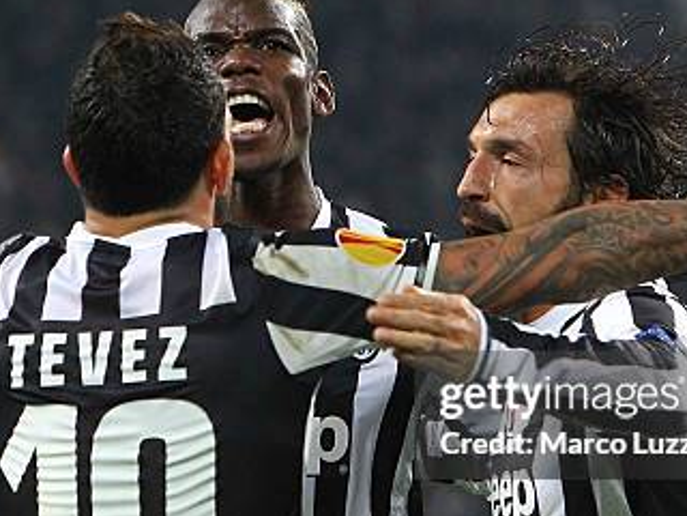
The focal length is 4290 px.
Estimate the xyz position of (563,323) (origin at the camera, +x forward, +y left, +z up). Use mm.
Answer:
(8130, -416, -124)

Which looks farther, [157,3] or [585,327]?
[157,3]

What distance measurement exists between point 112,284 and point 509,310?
67 cm

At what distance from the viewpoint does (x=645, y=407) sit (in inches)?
287

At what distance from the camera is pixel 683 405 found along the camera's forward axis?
24.4 ft

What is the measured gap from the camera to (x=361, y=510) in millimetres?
7987

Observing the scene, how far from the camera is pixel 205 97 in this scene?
261 inches

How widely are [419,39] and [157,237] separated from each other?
26.0 meters

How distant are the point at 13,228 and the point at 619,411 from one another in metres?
22.1

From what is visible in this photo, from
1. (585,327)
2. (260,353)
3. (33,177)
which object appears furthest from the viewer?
(33,177)

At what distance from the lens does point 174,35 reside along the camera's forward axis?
6.73 meters

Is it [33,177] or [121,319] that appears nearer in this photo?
[121,319]

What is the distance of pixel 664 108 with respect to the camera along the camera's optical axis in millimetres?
8877

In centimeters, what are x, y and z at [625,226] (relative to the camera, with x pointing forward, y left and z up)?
(680, -45, 5)

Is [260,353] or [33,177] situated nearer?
[260,353]

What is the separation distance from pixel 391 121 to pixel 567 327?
2326cm

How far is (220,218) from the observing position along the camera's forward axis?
9.08 m

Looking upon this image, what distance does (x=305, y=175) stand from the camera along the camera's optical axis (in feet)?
29.4

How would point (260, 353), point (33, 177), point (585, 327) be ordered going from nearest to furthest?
1. point (260, 353)
2. point (585, 327)
3. point (33, 177)

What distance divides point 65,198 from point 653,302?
22045 mm

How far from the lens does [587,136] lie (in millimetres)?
8593

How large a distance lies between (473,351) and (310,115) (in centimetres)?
270

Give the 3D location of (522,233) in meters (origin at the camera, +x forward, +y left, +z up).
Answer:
(6.87, -0.29, 0.04)
